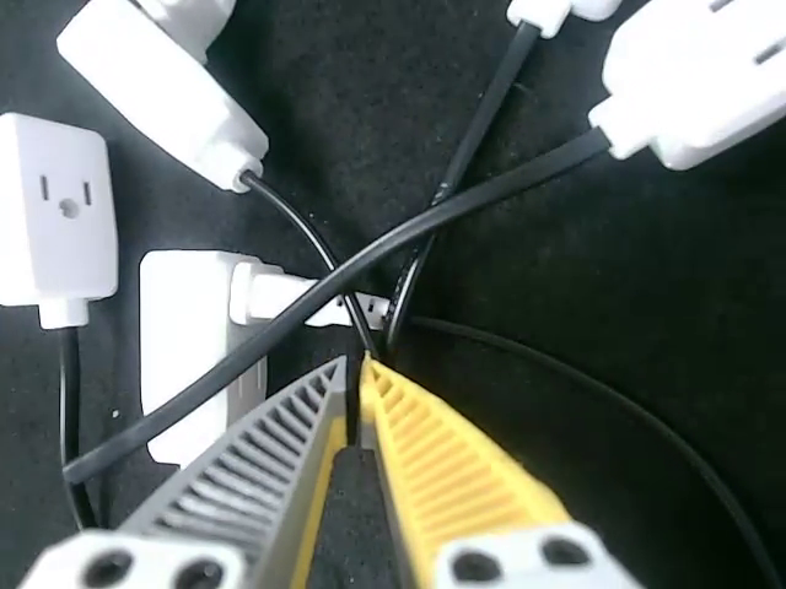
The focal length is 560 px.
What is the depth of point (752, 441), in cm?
11.5
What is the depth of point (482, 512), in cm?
8.3
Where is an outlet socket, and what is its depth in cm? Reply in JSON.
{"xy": [54, 215], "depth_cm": 14.6}
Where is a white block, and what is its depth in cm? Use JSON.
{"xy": [186, 356], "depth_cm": 12.0}
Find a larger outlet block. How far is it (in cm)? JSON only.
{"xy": [693, 73], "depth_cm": 9.5}
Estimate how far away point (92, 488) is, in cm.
16.8
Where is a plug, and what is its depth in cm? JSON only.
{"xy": [272, 295], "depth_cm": 12.5}
